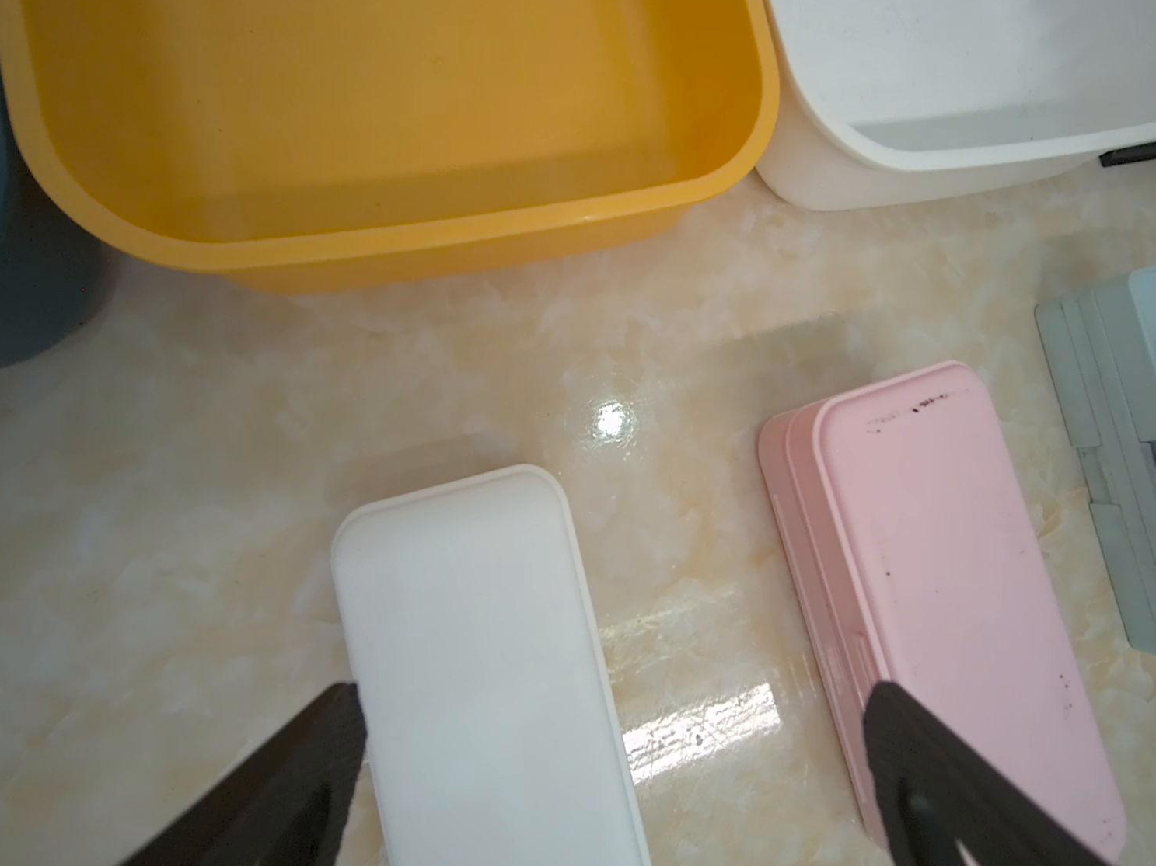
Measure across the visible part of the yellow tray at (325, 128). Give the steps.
Real size ≈ 23.8 cm
Opposite edges: (15, 128), (770, 128)
Apparent size = 770 - 15 = 755 px
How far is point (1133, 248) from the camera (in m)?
0.329
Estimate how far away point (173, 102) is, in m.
0.216
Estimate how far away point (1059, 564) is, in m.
0.291
